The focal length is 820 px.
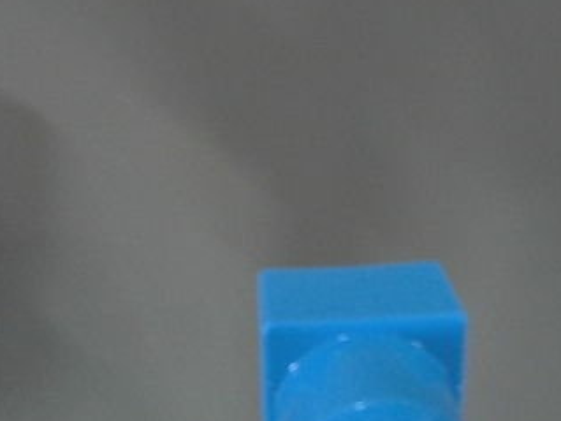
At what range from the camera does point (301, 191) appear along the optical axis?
8.80 inches

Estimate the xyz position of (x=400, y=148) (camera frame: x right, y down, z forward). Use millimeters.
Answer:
(33, -17, 222)

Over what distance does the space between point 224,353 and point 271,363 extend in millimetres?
103

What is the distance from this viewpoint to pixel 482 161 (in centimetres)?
22.3

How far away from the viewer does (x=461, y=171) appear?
22.3 cm

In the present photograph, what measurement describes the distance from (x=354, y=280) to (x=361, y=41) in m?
0.10

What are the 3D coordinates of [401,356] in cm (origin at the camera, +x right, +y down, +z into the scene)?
(1.8, 2.1, 12.1)

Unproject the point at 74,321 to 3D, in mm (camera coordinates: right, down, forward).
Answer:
(-56, 30, 227)

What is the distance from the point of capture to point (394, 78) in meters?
0.22

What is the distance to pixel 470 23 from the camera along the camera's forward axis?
0.22m

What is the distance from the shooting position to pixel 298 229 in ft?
0.74

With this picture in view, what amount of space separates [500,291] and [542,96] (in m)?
0.06

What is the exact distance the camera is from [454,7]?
22.0 centimetres

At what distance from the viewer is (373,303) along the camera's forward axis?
0.426ft

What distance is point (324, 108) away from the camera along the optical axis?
221 millimetres

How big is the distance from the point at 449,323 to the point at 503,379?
0.389 ft

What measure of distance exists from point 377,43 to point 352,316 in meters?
0.11

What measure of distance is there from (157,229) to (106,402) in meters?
0.05
